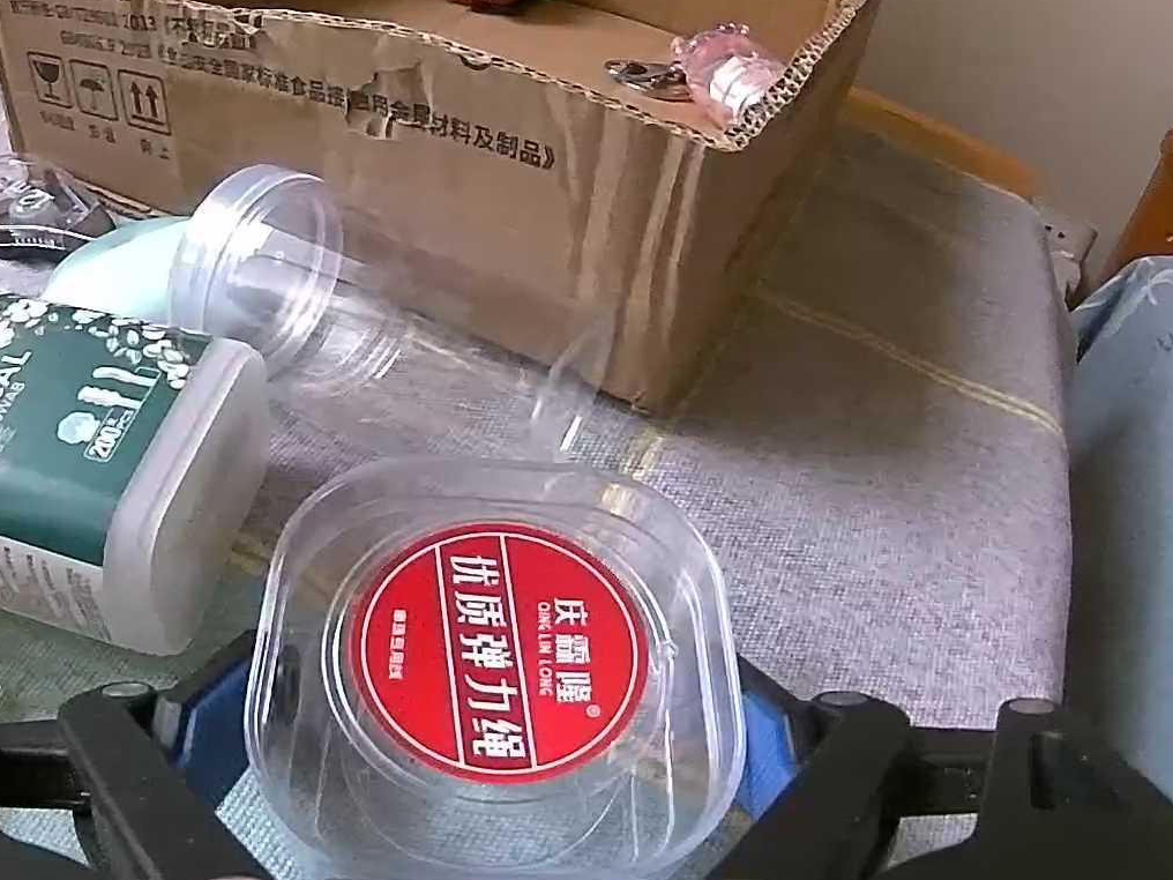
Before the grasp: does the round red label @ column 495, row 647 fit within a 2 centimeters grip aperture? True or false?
False

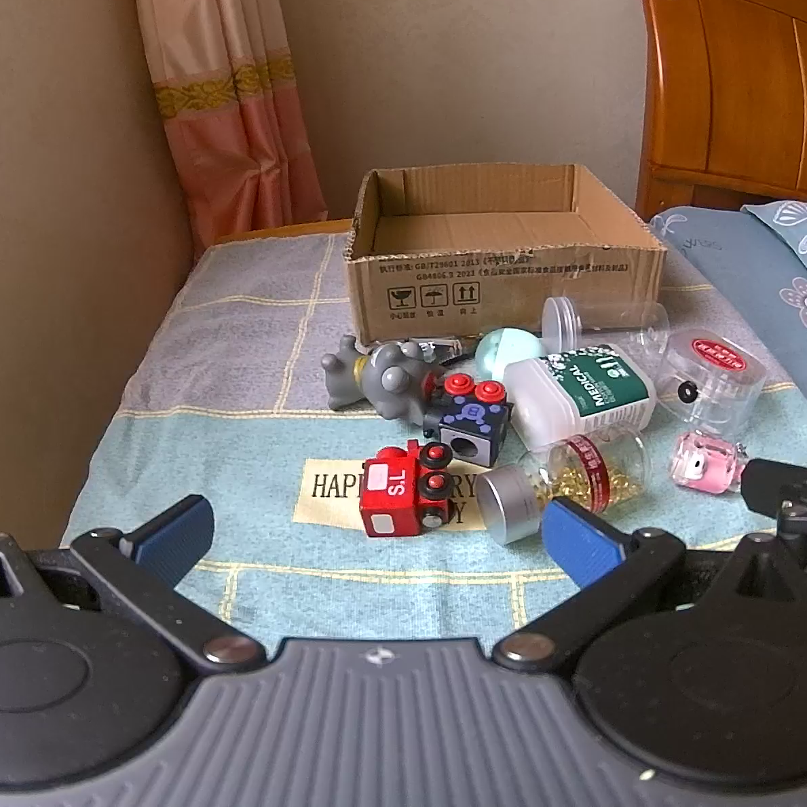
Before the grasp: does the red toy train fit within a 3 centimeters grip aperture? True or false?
False

